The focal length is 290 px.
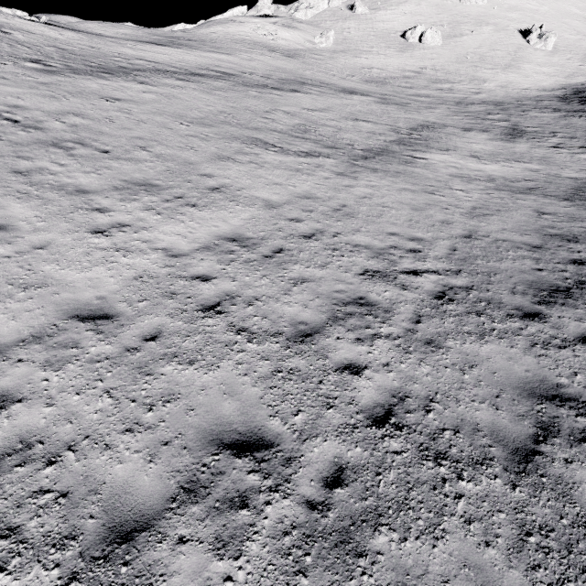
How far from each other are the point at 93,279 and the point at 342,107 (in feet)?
80.2

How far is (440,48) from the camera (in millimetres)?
57344

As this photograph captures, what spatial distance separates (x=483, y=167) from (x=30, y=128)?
21.7m

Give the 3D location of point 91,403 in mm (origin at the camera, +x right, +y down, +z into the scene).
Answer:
(-3227, 1764, 4684)

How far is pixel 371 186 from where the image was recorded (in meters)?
12.9

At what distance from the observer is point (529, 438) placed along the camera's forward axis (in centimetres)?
491

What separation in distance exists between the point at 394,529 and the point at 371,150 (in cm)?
1740

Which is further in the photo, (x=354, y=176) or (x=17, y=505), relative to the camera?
(x=354, y=176)

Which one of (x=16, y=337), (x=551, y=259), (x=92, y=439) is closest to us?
(x=92, y=439)

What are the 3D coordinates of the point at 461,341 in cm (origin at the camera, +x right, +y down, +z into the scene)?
(374, 107, 653)

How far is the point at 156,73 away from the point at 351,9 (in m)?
75.3

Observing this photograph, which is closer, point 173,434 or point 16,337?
point 173,434

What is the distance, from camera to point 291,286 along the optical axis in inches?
291

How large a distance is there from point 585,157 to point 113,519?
2981 centimetres

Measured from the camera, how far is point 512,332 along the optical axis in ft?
22.4

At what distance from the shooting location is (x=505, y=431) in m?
4.98

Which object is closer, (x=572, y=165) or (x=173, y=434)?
(x=173, y=434)

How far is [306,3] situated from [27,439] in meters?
101

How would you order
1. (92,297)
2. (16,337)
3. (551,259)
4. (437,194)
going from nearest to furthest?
(16,337) → (92,297) → (551,259) → (437,194)

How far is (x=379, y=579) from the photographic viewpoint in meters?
3.47

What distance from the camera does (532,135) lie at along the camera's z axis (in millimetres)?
24062

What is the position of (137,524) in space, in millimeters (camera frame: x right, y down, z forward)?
(-1929, 2874, 3643)

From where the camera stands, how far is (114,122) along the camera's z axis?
13.3m
